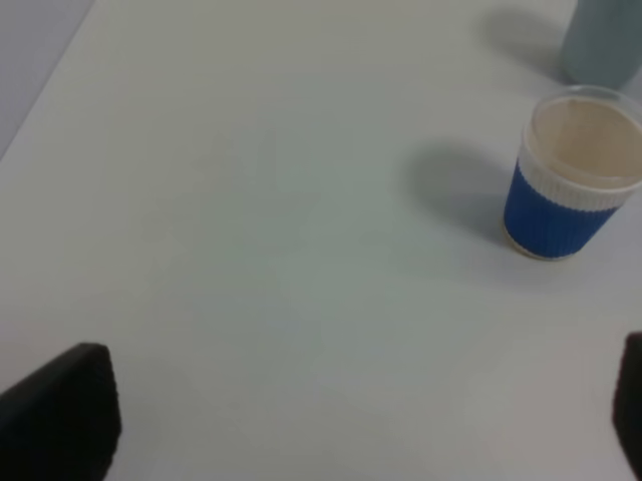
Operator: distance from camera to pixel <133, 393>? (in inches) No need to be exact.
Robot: 12in
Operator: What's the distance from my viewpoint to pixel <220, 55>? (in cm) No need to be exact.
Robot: 47cm
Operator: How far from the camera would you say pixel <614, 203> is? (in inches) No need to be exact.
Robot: 12in
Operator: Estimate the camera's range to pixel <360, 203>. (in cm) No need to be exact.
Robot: 38cm
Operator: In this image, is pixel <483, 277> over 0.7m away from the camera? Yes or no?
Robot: no
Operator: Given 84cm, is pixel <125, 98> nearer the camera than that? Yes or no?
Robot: yes
